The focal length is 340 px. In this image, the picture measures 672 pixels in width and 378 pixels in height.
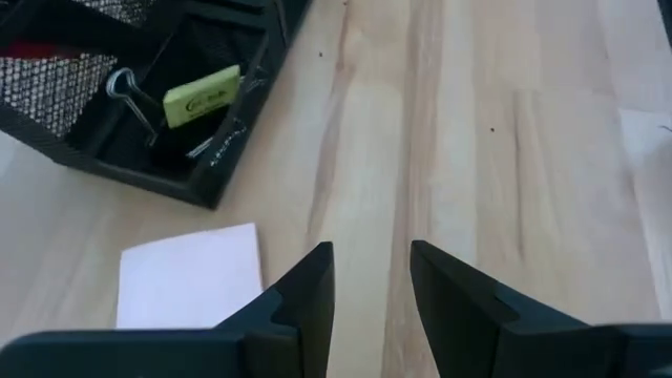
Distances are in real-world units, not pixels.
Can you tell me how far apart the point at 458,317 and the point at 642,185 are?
0.660 ft

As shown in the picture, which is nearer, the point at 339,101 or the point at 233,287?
the point at 233,287

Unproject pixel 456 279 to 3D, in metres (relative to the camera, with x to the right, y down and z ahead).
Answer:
(0.026, 0.020, 0.076)

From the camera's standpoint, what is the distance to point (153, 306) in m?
0.171

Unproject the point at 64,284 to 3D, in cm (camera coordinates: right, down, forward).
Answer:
(-14.5, 4.8, 17.8)

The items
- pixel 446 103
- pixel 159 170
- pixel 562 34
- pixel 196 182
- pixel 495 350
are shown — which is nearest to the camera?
pixel 495 350

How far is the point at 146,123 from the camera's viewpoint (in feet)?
0.591

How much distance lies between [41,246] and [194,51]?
0.138 m

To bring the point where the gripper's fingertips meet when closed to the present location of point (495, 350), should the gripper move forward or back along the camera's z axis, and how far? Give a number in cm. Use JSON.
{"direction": "back", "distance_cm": 5.1}

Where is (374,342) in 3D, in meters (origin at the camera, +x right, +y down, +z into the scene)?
(0.018, 0.075, 0.168)

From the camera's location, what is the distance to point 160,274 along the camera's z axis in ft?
0.575

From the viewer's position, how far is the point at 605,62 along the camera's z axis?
232mm

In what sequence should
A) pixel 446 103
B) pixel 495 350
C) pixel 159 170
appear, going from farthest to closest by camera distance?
pixel 446 103
pixel 159 170
pixel 495 350

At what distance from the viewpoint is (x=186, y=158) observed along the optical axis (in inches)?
7.64

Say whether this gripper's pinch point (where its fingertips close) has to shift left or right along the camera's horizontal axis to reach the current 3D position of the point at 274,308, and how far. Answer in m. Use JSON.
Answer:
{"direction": "left", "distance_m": 0.022}

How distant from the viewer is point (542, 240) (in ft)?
0.612

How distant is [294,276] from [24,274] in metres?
0.188

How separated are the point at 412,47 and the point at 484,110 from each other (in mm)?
67

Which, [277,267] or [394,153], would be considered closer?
[277,267]

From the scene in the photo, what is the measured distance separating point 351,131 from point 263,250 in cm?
8.9

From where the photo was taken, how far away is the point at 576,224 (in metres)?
0.190

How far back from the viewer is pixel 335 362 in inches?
6.48

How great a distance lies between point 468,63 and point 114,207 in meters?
0.241

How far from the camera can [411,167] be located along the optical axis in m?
0.203

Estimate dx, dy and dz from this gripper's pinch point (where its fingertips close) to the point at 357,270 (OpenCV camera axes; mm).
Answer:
(0, 22, 71)

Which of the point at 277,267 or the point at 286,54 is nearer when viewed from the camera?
the point at 277,267

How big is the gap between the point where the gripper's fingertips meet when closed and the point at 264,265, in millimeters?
90
